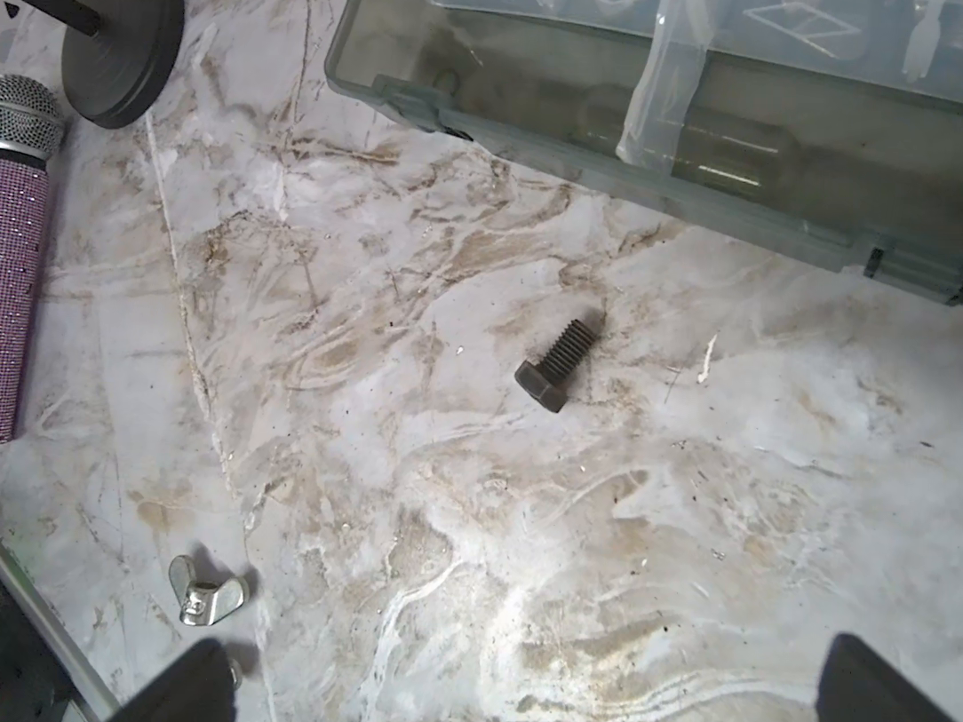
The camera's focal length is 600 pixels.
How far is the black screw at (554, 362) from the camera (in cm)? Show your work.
Actual span ≈ 3.4 cm
Edge pixels: (533, 397), (581, 321)
Span in the image = √((581 - 533)² + (397 - 321)²) = 90 px
Distance = focal length · actual span / span in the image = 600 · 3.4 / 90 = 22.7 cm
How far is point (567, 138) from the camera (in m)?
0.264
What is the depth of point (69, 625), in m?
0.374
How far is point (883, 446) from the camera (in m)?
0.200
